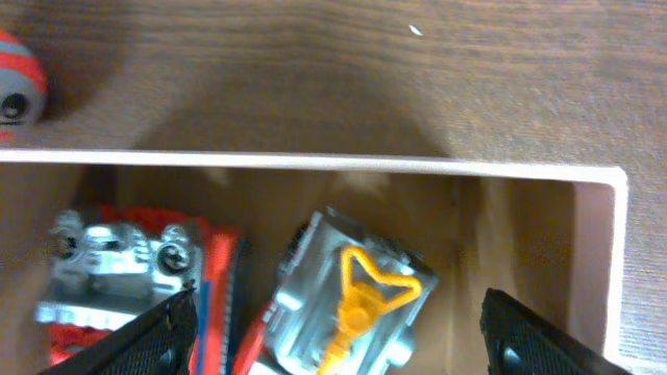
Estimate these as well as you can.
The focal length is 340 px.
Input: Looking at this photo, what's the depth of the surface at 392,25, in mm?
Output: Around 170 millimeters.
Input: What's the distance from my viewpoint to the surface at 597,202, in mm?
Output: Around 71 millimeters.
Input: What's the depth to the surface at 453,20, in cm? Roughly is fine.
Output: Around 17 centimeters.
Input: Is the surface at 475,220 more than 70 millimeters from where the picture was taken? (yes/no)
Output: Yes.
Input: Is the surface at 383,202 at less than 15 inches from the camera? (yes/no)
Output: Yes.
